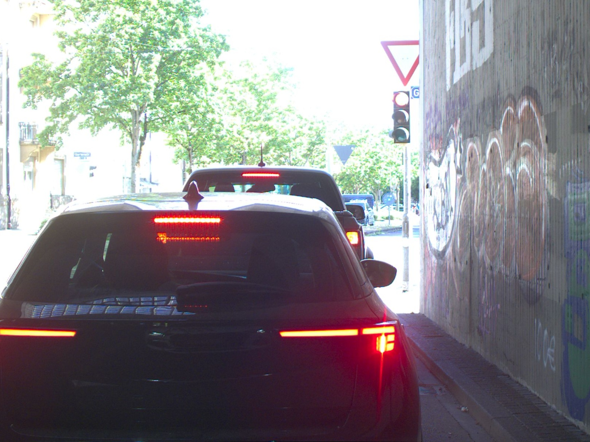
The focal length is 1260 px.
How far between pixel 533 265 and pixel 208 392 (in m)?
5.55

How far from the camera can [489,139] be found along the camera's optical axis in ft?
37.3

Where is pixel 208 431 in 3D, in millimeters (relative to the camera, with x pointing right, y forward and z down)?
(-294, 4314, 715)

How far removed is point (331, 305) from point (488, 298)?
712 cm

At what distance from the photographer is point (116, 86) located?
54342 mm

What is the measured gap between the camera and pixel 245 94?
6632cm

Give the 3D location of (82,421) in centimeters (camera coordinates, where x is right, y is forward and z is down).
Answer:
(-73, 433, 68)

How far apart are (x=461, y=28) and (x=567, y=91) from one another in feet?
16.5

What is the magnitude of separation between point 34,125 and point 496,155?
53350mm

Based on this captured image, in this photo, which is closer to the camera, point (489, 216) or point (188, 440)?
point (188, 440)

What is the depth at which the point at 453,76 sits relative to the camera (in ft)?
44.9

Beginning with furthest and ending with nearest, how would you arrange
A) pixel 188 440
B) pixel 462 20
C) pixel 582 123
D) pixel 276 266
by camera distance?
pixel 462 20 > pixel 582 123 > pixel 276 266 > pixel 188 440

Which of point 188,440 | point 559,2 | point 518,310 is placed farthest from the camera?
point 518,310

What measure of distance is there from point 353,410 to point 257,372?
38 centimetres

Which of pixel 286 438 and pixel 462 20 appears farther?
pixel 462 20

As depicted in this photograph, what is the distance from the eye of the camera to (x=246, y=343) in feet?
14.1

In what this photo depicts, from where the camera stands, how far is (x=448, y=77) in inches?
563

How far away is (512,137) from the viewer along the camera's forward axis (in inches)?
404

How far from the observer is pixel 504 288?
35.0 ft

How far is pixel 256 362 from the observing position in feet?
14.1

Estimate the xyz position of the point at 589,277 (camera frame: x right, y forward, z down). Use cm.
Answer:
(181, 775, 35)

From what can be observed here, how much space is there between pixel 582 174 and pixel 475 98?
4.43 m
